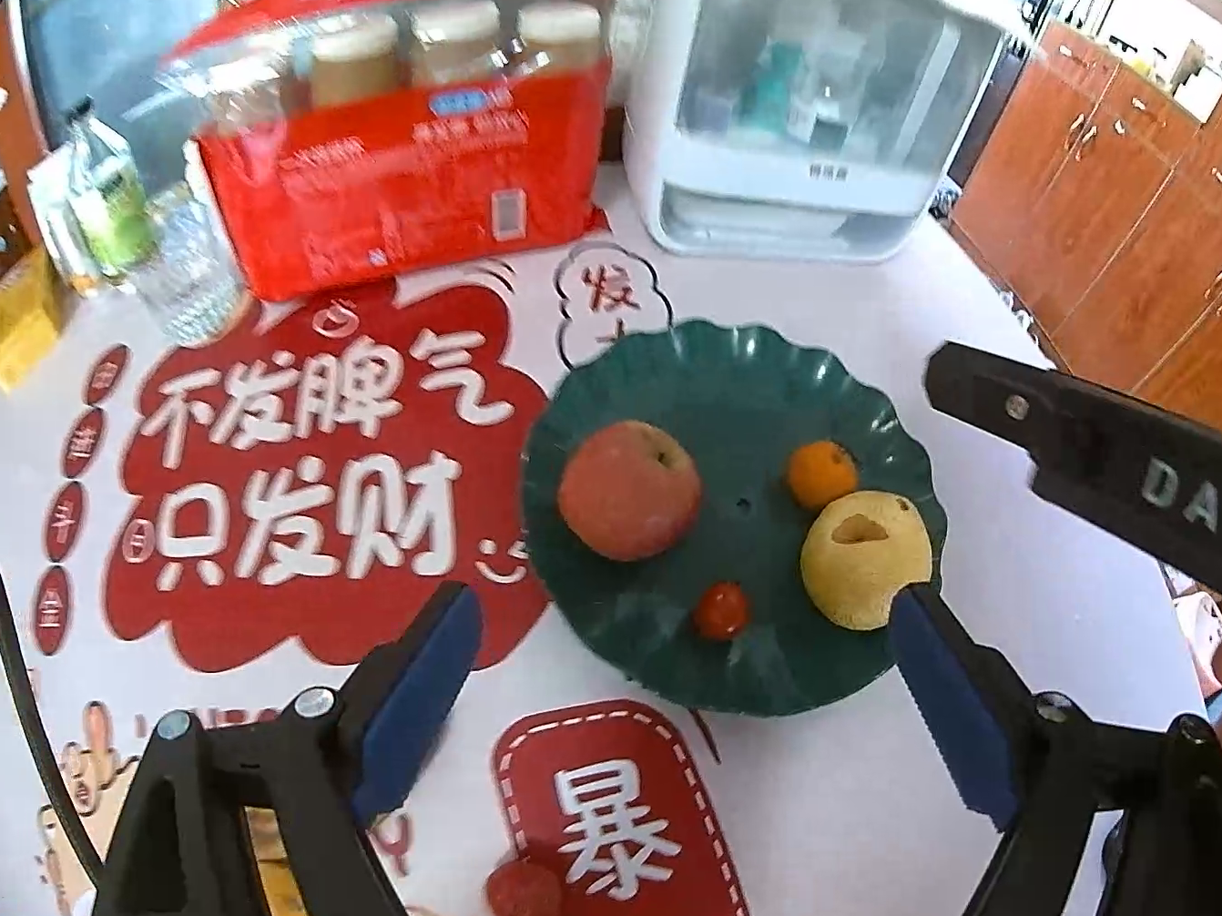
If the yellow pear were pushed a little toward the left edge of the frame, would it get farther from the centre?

No.

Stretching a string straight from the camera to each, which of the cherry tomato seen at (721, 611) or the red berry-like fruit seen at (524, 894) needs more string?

The cherry tomato.

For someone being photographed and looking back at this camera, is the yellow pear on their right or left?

Left.

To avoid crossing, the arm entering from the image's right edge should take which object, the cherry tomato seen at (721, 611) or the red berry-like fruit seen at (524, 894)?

The cherry tomato.

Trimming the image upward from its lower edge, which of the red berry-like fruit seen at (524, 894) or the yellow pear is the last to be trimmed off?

The yellow pear.

